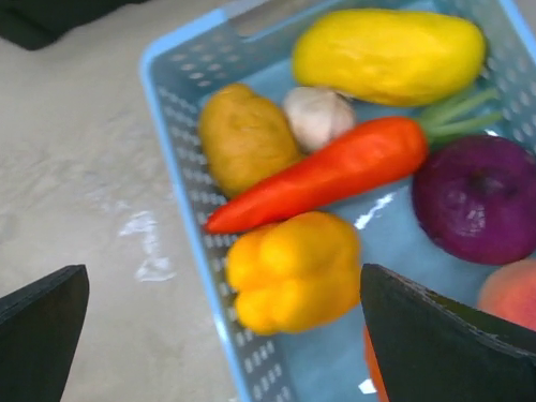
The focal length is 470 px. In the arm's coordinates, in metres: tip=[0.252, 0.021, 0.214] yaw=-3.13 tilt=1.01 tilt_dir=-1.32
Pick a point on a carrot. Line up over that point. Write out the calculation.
Carrot: at (378, 153)
Where the gripper would land: (292, 273)
Gap right in the picture ≈ 0.048 m
Gap up in the picture ≈ 0.069 m
Picture right, in the arm's axes = (cos(yaw), sin(yaw)) = (cos(-3.13), sin(-3.13)) = (-1.000, -0.012)
Picture up, in the arm's axes = (-sin(yaw), cos(yaw)) = (0.012, -1.000)
Move = gap right * picture right + gap up * picture up = 0.048 * (-1.000, -0.012) + 0.069 * (0.012, -1.000) = (-0.047, -0.070) m
Target = tip + move = (0.252, 0.021) + (-0.047, -0.070) = (0.205, -0.049) m
Length of the move = sqrt((-0.047)^2 + (-0.070)^2) = 0.084 m
Lined up already (within 0.02 m)? 0.084 >= 0.02, so no
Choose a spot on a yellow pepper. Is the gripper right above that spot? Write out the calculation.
Yellow pepper: at (294, 264)
Where the gripper would land: (292, 273)
Gap right in the picture ≈ 0.001 m
Gap up in the picture ≈ 0.005 m
Picture right, in the arm's axes = (cos(yaw), sin(yaw)) = (cos(-3.13), sin(-3.13)) = (-1.000, -0.012)
Picture up, in the arm's axes = (-sin(yaw), cos(yaw)) = (0.012, -1.000)
Move = gap right * picture right + gap up * picture up = 0.001 * (-1.000, -0.012) + 0.005 * (0.012, -1.000) = (-0.001, -0.005) m
Target = tip + move = (0.252, 0.021) + (-0.001, -0.005) = (0.251, 0.016) m
Length of the move = sqrt((-0.001)^2 + (-0.005)^2) = 0.005 m
Lined up (within 0.02 m)? 0.005 < 0.02, so yes
